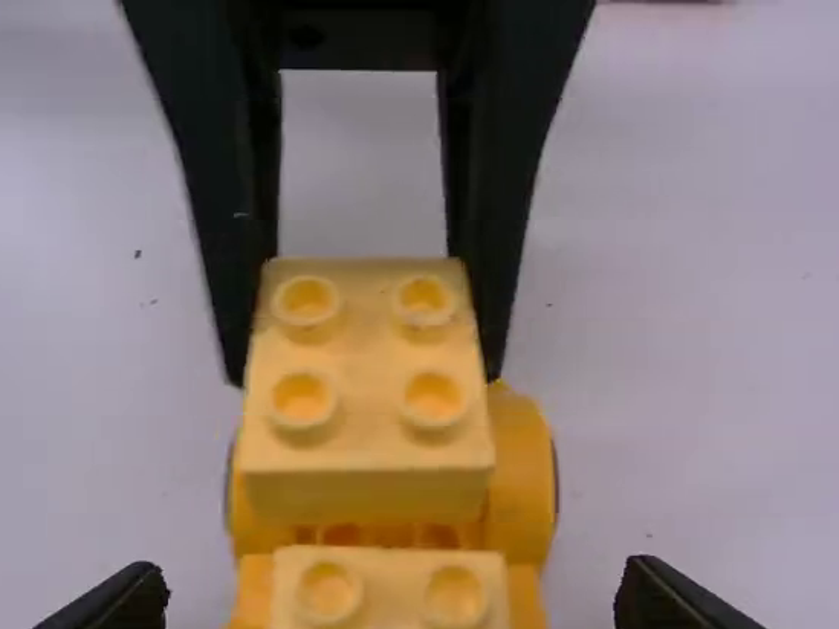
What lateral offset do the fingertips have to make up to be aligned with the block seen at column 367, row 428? Laterally, the block seen at column 367, row 428 lies away from the gripper tips by 4 mm to the left.
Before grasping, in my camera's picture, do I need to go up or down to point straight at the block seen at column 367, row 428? As shown by the wrist cam, the gripper reaches the block seen at column 367, row 428 in aim by moving up.
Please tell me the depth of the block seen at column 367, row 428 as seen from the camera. Seen from the camera, the block seen at column 367, row 428 lies at a depth of 77 mm.
